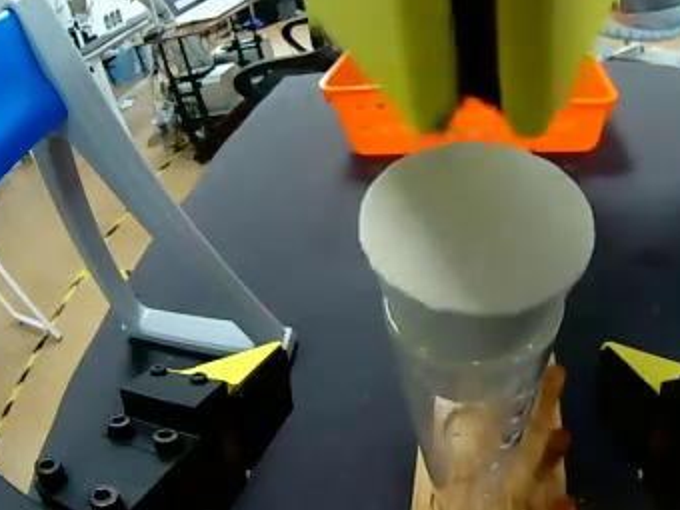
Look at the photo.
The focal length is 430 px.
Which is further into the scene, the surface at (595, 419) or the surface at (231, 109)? the surface at (231, 109)
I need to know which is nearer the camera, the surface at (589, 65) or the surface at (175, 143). the surface at (589, 65)
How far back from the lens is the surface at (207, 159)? approx. 7.2 feet
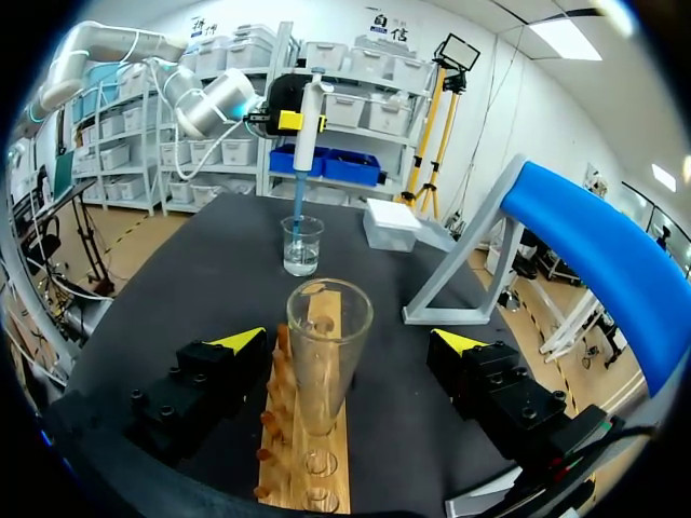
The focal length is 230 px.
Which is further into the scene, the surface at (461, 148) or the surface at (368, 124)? the surface at (461, 148)
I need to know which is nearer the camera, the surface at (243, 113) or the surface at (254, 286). the surface at (254, 286)
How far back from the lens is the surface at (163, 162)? approx. 4.9 feet
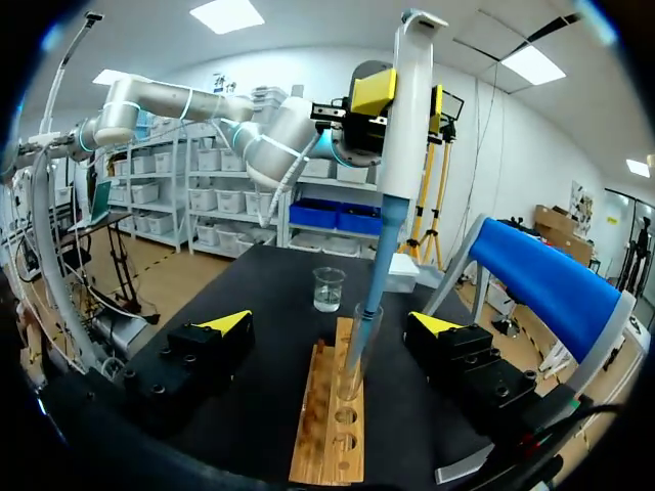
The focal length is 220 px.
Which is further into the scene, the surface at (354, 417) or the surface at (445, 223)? the surface at (445, 223)
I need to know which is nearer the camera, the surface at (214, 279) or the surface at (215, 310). the surface at (215, 310)
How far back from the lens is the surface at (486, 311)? approx. 5.5 feet
